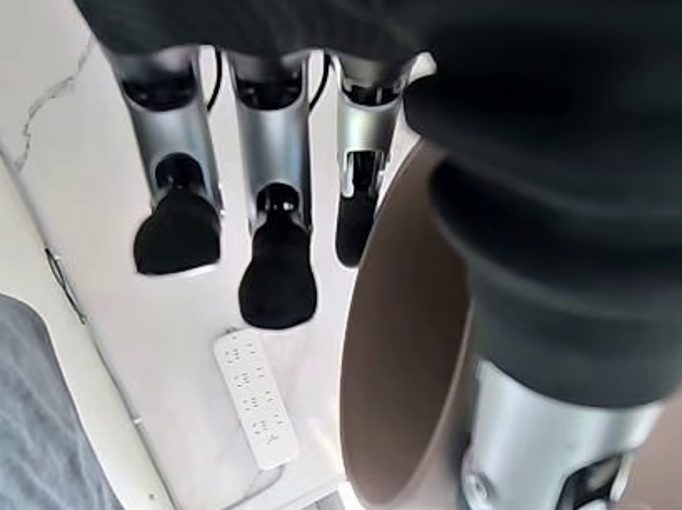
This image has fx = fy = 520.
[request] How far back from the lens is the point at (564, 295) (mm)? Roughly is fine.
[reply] About 59 millimeters.
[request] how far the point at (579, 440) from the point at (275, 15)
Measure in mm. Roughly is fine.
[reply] About 77 millimeters.
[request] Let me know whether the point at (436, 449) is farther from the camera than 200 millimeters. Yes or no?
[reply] No.
